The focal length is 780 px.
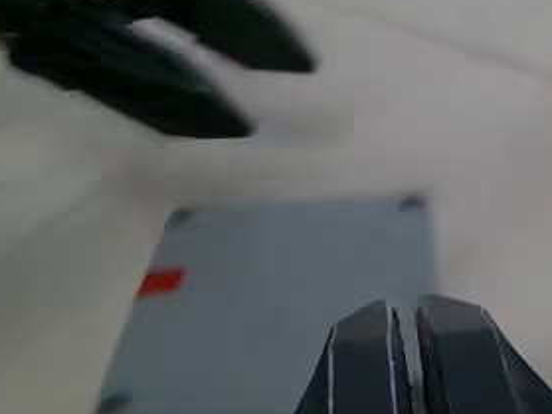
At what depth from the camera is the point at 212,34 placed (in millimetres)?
310

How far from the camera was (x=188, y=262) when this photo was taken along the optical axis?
18.3 centimetres

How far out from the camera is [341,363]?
0.263 ft

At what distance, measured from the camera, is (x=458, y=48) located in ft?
1.294

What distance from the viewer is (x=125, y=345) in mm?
166

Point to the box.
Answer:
[258, 375]

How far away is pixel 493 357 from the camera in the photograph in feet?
0.248
